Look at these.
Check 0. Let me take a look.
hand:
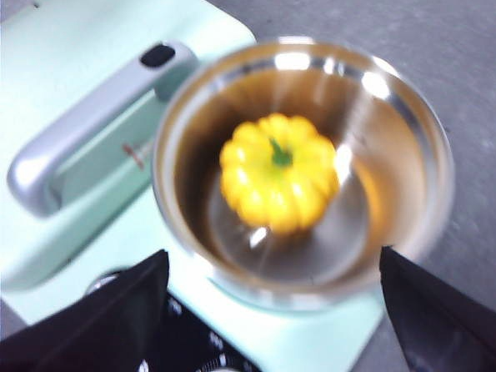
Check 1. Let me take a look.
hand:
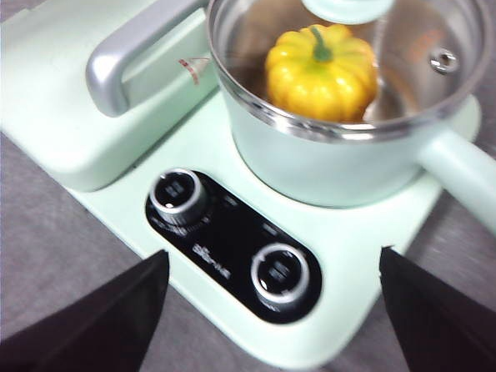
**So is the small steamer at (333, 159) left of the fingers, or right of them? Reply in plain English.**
With respect to the fingers, the small steamer at (333, 159) is located on the right.

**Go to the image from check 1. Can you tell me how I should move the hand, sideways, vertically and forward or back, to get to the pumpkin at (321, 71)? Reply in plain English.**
Relative to the gripper's fingertips, the pumpkin at (321, 71) is positioned 1.2 inches right, 1.7 inches up and 6.0 inches forward.

